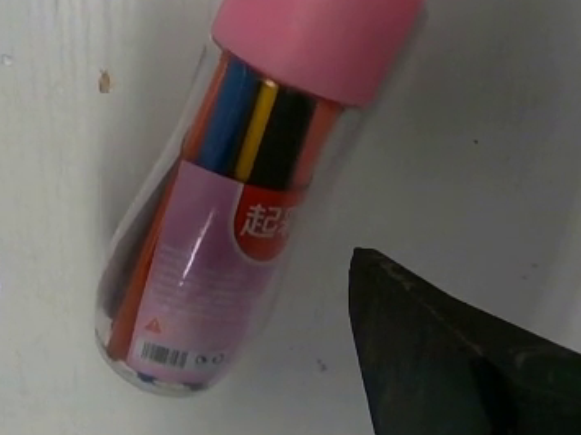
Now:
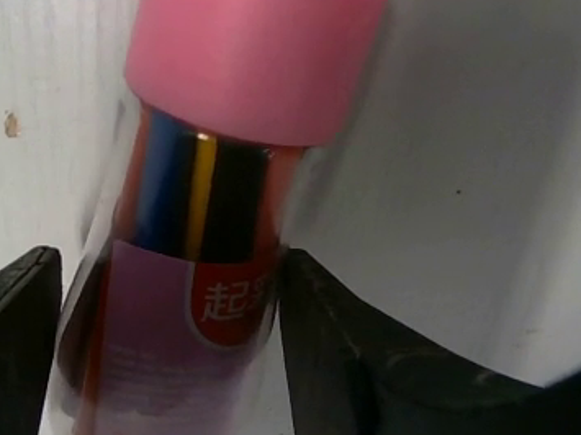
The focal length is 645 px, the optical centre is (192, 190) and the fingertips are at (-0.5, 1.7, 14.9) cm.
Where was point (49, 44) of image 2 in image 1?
[143, 14]
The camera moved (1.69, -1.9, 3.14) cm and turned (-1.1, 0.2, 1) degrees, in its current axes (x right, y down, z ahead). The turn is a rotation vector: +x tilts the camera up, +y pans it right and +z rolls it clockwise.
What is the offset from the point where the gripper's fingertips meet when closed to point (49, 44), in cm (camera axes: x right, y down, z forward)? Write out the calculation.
Same point in image 1: (143, 14)
Lens distortion: small
Corrected for the turn = (143, 14) rotated by (1.1, -0.2, -1) degrees = (137, 1)
Disparity in x = 137 - 49 = 88 px
Pixels from centre = 137 - 192 = -55 px
Depth = (focal length * move right - pixels from centre * move ahead) / disparity = (645 * 1.69 - (-55) * 3.14) / 88 = (1090.05 - (-172.7)) / 88 = 1262.75 / 88 = 14.3 cm
Right of the camera = (x - centre x) * depth / focal length = (49 - 192) * 14.3 / 645 = -3.2 cm
Down from the camera = (y - centre y) * depth / focal length = (44 - 190) * 14.3 / 645 = -3.2 cm
From the fingertips = (right, down, depth) - fingertips = (-3.2, -3.2, 14.3) - (-0.5, 1.7, 14.9) = (-2.7, -4.9, -0.6) cm
Between the fingers? no
